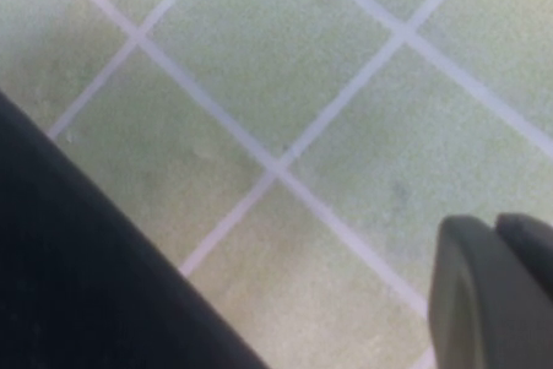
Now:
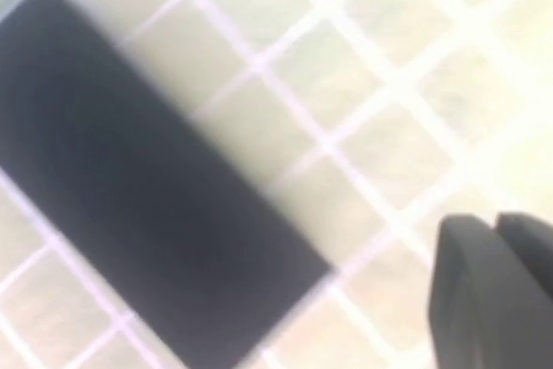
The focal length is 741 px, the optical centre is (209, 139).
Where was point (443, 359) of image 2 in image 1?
on the gripper
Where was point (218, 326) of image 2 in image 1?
out of view
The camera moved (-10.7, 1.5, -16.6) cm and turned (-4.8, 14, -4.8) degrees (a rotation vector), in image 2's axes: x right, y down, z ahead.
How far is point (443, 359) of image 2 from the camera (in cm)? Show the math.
Same point in image 1: it moves with the camera, so can't triangulate
Depth: about 11.3 cm
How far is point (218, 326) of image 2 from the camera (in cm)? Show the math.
Same point in image 1: out of view, so can't triangulate
Depth: about 30.0 cm
